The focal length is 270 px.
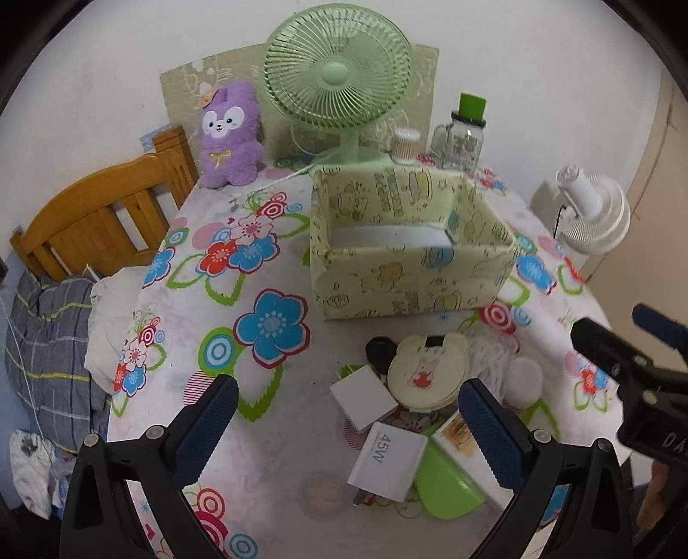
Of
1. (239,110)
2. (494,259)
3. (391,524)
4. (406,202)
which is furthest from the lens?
(239,110)

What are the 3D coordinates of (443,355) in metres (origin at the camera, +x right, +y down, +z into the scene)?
(0.086, 0.049, 0.222)

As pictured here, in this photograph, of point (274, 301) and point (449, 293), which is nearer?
point (449, 293)

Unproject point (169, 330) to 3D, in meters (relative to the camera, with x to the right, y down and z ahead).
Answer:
(-0.217, 0.036, 0.269)

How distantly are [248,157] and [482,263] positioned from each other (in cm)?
44.8

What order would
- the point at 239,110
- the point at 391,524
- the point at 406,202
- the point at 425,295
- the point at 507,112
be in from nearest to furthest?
1. the point at 391,524
2. the point at 425,295
3. the point at 406,202
4. the point at 239,110
5. the point at 507,112

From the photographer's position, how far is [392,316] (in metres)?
0.28

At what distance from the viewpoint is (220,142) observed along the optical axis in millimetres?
390

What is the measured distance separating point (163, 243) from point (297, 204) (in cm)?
24.7

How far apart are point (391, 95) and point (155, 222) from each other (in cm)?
64.9

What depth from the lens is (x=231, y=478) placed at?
180mm

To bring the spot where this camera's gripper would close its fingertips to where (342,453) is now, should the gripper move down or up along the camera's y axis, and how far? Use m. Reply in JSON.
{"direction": "down", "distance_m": 0.096}

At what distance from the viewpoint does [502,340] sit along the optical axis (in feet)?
0.85

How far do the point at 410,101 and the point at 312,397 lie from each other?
609 mm

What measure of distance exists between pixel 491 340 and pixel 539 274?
17.7cm

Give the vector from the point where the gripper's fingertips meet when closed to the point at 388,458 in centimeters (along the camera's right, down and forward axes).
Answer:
(3.2, 8.4, 4.1)

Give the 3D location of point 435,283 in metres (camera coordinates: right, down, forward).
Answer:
(0.081, -0.016, 0.233)

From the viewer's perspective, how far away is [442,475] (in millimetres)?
176

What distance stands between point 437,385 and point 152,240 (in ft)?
2.59

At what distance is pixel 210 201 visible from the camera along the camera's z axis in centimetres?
43.5

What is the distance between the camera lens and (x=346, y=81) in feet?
0.85

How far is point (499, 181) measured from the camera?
0.50 meters

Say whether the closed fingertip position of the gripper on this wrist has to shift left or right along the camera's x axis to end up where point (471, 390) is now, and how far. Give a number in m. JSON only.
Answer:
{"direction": "right", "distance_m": 0.052}

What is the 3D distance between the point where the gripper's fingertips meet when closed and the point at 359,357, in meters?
0.13

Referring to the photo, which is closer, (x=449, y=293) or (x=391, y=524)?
(x=391, y=524)

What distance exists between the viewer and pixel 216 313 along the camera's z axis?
0.28 metres

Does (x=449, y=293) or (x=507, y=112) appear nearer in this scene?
(x=449, y=293)
